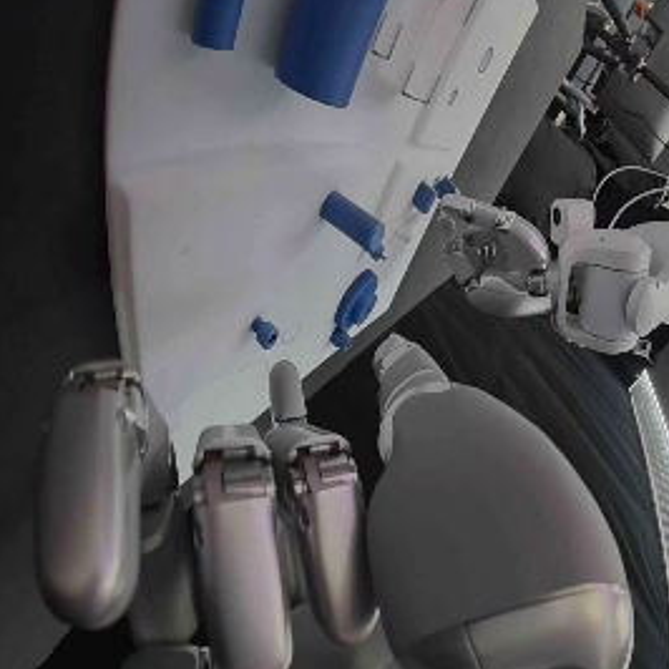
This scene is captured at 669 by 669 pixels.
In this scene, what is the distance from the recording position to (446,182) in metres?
0.347

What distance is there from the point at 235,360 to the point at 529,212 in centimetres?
145.2

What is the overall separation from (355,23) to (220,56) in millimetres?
50

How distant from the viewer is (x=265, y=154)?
0.495 ft

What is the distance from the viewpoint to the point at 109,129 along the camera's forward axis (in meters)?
0.095

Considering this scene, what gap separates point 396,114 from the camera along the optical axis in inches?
8.70

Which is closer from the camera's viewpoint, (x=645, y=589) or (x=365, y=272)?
(x=365, y=272)

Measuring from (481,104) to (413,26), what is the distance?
0.196 meters

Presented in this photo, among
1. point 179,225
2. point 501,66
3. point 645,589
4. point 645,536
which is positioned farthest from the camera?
point 645,536

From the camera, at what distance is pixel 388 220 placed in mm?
303

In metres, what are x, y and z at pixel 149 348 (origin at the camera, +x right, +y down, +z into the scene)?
(-0.083, 0.003, 0.142)

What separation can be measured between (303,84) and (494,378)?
1.346 metres

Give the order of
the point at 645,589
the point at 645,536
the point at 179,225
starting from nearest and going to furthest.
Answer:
the point at 179,225 < the point at 645,589 < the point at 645,536

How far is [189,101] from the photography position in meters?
0.112

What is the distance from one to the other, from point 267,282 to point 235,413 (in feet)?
0.394

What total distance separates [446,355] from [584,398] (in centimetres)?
119.3

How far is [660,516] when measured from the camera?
1.246 meters

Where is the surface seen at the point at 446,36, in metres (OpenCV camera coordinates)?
(0.067, -0.161, 0.187)

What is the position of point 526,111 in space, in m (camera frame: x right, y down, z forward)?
(0.331, -0.336, 0.507)

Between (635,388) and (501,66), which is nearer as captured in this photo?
(501,66)

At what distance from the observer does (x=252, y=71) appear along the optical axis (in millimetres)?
125

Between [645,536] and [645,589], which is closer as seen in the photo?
[645,589]

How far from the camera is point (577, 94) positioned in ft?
3.576
